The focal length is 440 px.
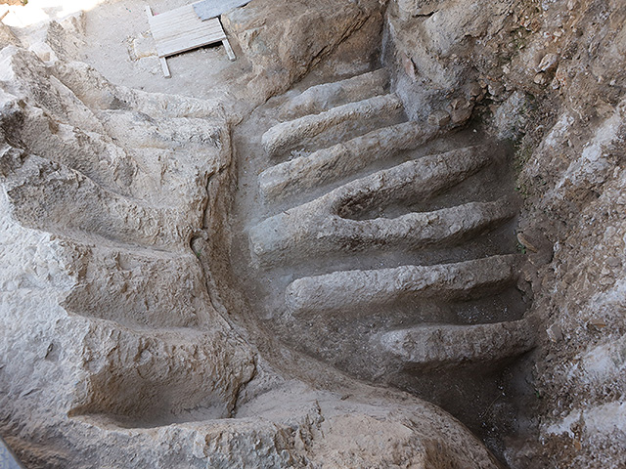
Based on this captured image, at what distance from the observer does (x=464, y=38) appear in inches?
131

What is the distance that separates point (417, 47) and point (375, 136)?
34.0 inches

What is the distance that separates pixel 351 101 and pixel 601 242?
2.47 meters

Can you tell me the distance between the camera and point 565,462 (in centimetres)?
235

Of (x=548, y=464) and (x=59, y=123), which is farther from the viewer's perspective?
(x=59, y=123)

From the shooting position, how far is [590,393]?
237cm

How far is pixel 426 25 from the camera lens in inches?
141

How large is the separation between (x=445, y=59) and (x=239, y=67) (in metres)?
2.31

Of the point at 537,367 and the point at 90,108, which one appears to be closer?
the point at 537,367

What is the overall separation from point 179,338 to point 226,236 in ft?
3.90

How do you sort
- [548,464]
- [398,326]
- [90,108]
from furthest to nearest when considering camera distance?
[90,108], [398,326], [548,464]

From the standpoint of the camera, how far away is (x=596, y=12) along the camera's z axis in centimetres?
257

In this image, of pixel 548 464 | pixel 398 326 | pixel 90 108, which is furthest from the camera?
pixel 90 108

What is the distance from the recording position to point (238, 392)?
2.47m

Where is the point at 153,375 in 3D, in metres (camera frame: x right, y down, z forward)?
(-0.81, 0.72, 2.21)

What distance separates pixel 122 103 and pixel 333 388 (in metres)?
3.09

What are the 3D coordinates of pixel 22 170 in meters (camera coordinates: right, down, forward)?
(-1.67, -0.37, 2.50)

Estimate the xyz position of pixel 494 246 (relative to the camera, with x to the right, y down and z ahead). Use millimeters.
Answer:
(1386, 93, 3330)

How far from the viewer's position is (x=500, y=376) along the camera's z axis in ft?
9.70

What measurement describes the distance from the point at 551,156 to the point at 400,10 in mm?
1947

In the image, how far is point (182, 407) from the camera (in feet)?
7.52

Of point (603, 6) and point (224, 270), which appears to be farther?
point (224, 270)

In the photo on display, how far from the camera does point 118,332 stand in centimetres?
216
